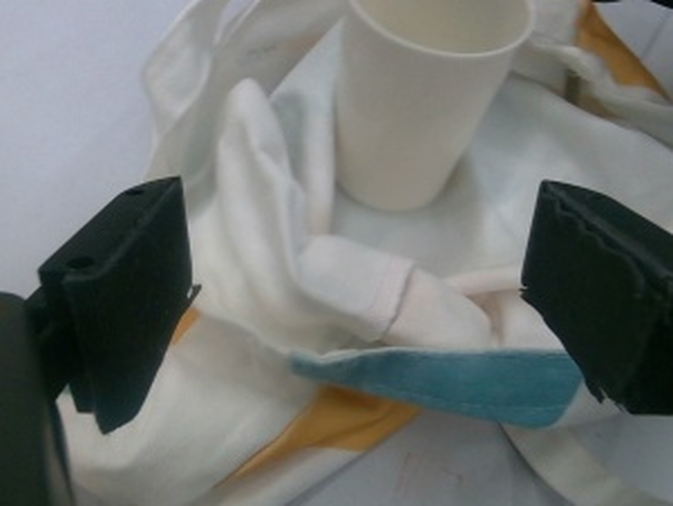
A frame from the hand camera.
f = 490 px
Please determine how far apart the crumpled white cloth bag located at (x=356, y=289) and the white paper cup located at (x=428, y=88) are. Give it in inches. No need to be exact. 3 in
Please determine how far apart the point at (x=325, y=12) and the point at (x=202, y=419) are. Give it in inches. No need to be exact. 8 in
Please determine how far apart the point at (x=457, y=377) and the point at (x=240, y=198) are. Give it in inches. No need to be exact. 4 in
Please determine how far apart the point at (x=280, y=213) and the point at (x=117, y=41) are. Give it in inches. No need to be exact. 9 in
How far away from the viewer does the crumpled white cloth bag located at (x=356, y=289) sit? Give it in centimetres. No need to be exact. 16 cm
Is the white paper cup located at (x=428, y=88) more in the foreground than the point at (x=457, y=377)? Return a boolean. false
